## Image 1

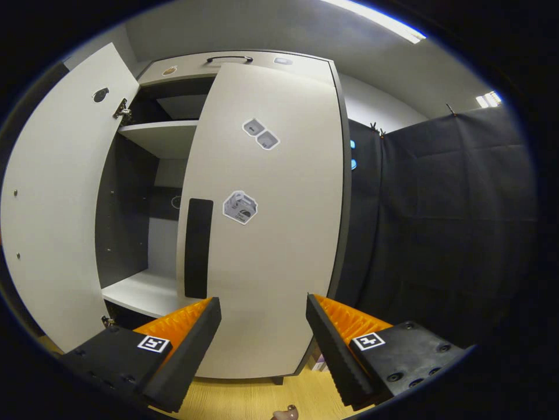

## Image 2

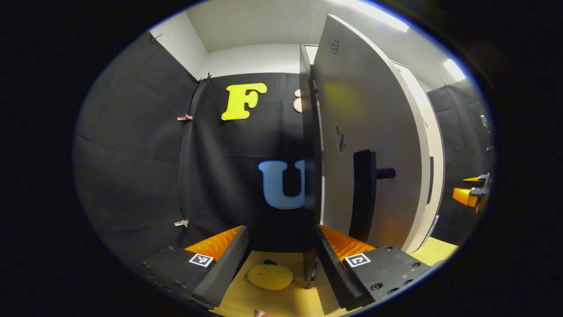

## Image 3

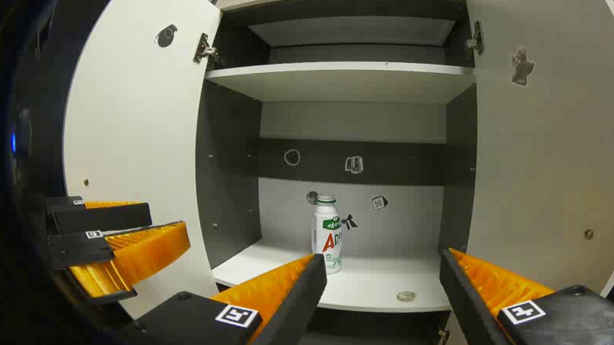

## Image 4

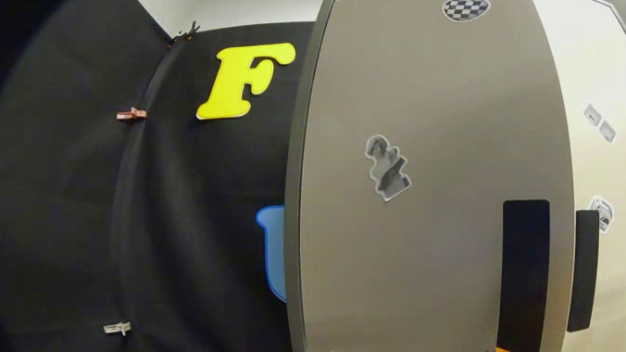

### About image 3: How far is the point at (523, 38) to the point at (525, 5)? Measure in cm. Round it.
4

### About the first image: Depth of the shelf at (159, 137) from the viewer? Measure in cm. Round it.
35

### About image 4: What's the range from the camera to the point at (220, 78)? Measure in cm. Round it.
93

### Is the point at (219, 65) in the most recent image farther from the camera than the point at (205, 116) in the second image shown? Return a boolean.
true

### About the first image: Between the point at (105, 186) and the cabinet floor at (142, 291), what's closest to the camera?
point at (105, 186)

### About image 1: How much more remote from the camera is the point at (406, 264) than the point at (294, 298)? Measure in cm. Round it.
53

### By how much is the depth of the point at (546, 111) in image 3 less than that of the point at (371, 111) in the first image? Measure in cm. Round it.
105

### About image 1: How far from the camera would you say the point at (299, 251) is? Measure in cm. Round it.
28

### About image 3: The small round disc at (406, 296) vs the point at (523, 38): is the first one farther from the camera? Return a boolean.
true

